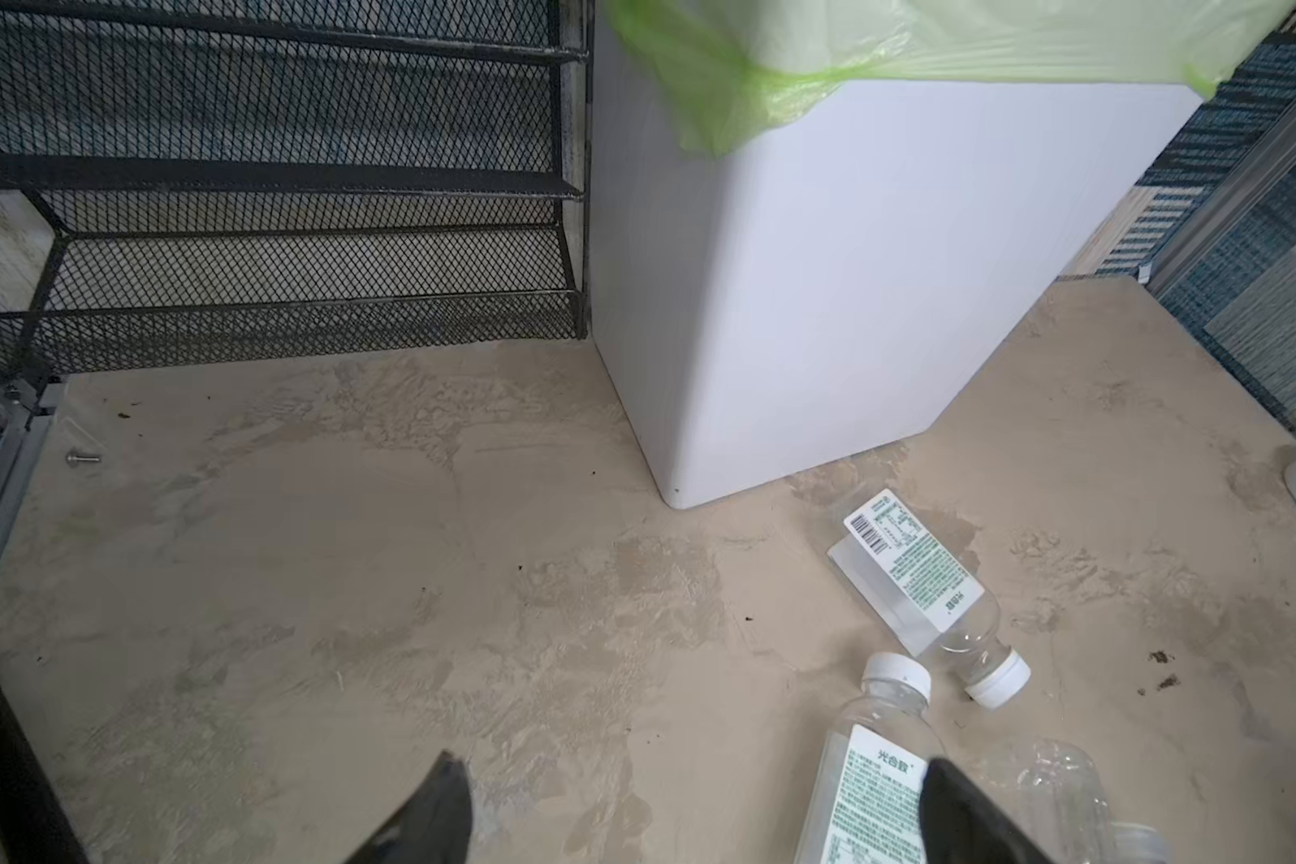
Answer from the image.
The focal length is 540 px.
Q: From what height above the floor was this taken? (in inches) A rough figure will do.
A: 14 inches
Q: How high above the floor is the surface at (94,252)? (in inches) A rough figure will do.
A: 3 inches
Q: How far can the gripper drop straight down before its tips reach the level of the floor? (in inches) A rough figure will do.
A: 10 inches
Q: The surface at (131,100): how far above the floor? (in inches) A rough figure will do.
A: 6 inches
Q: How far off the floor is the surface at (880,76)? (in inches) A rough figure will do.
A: 11 inches
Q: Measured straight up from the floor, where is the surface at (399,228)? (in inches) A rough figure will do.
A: 3 inches
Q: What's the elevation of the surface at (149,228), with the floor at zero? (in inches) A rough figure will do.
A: 3 inches
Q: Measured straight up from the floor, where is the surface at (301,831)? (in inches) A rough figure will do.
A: 0 inches
